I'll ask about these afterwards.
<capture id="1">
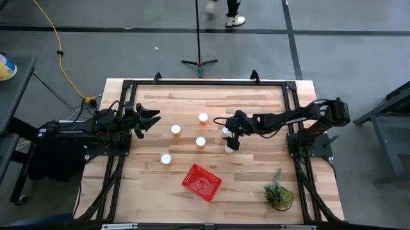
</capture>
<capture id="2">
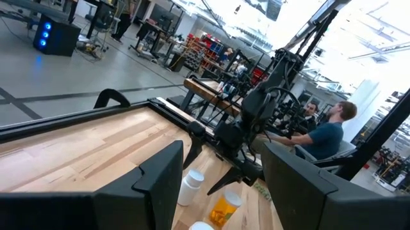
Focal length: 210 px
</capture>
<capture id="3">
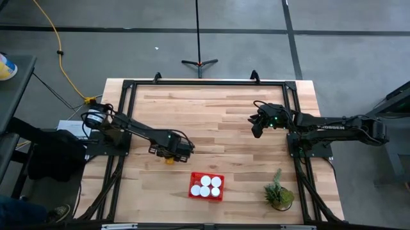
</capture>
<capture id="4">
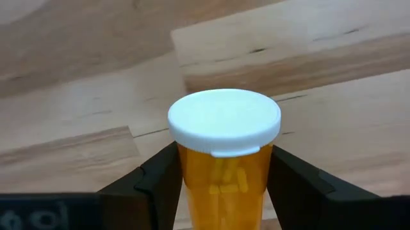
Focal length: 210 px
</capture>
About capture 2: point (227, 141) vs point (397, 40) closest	Point (227, 141).
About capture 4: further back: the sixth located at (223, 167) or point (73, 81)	Point (73, 81).
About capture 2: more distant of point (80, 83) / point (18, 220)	Point (80, 83).
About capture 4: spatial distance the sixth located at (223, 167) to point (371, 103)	0.1 m.
